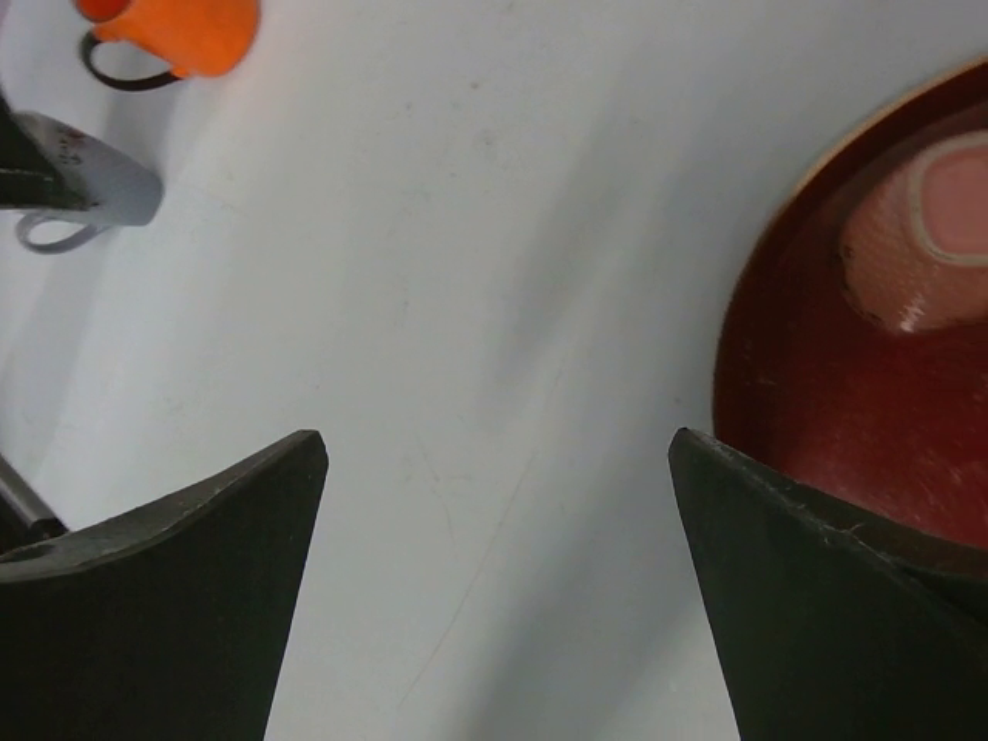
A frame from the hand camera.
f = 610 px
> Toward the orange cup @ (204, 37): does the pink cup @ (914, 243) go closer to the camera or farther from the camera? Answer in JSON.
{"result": "farther"}
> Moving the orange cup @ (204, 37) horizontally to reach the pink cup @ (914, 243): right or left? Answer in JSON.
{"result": "right"}
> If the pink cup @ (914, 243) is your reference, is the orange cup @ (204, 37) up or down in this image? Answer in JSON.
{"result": "up"}
